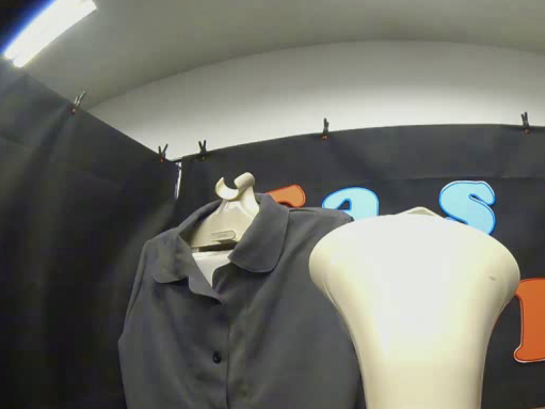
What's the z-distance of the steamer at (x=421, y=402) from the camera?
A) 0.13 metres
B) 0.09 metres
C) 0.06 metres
B) 0.09 metres
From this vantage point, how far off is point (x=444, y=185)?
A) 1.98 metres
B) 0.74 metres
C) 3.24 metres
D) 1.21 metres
D) 1.21 metres
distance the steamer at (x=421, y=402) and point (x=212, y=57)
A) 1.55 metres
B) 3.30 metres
B) 3.30 metres
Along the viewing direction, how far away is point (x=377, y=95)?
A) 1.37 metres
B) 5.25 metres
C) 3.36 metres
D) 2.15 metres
D) 2.15 metres
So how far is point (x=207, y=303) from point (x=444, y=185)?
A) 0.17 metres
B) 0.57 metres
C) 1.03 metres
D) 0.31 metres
C) 1.03 metres
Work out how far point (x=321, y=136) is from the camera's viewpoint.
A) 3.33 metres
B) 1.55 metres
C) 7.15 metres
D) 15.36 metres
B) 1.55 metres
